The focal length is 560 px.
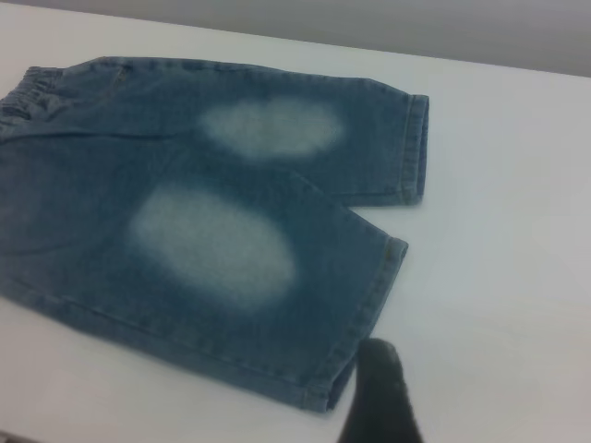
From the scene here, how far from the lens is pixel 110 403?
44.9cm

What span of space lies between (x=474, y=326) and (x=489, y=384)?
0.175 ft

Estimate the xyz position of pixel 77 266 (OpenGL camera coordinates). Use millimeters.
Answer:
(-197, -37, -523)

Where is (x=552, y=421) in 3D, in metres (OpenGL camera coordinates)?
(0.205, -0.153, -0.444)

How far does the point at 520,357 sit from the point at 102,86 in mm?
565

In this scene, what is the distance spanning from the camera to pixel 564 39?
0.750 metres

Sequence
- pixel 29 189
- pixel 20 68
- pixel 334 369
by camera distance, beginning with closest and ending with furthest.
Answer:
1. pixel 334 369
2. pixel 29 189
3. pixel 20 68

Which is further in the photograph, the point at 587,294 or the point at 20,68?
the point at 20,68

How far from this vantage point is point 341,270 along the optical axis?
523mm

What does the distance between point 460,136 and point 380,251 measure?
0.656ft

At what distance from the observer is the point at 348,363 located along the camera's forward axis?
46.3 cm

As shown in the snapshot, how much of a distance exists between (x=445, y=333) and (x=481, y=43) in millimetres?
474

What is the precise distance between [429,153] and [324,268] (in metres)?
0.206

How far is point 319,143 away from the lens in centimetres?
63.6

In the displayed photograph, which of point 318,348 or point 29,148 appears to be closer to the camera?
point 318,348

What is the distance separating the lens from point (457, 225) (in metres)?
0.567

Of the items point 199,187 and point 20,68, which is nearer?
point 199,187

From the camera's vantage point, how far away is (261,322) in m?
0.487

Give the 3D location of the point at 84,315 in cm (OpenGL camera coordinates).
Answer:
(-18.0, -7.8, -49.5)

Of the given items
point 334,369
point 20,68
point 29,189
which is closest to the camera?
point 334,369

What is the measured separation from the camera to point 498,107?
68.0 cm

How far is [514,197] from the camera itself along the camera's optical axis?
589mm

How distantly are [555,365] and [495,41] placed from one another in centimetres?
48.4
